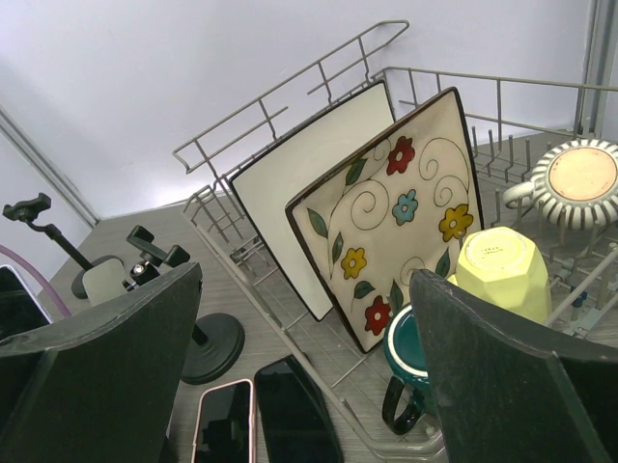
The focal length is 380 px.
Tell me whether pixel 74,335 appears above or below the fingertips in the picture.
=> below
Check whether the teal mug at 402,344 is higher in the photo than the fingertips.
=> no
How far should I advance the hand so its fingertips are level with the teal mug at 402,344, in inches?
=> approx. 1.9 in
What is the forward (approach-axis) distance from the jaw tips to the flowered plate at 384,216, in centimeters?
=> approx. 16.9 cm
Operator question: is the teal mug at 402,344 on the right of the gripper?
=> yes
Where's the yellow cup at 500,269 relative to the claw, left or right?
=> right
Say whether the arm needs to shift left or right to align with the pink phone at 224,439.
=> left
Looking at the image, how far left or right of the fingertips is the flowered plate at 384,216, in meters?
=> right by 0.075 m
